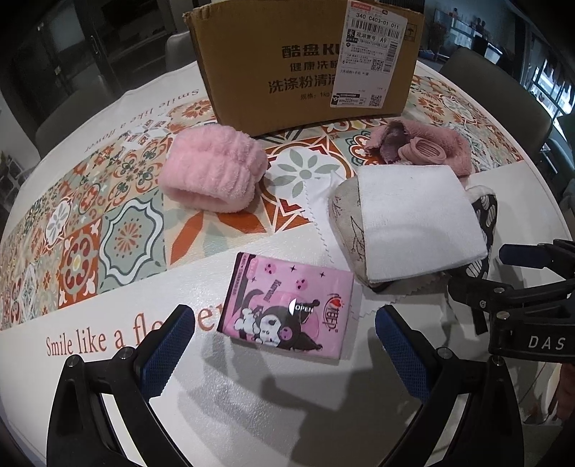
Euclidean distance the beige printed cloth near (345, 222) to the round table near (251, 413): 143 mm
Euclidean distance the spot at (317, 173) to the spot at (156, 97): 402 mm
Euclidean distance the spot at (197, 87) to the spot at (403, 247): 418 mm
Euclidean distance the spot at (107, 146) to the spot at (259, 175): 328 mm
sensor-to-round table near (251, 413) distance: 113 mm
